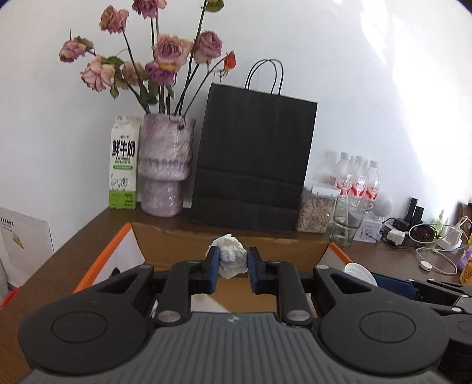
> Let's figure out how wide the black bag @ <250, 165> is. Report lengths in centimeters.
about 25.4 cm
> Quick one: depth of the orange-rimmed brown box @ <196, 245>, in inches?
about 12.8 in
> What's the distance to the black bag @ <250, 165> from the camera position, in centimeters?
about 50.2 cm
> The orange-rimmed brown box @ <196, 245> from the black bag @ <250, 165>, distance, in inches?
about 9.7 in
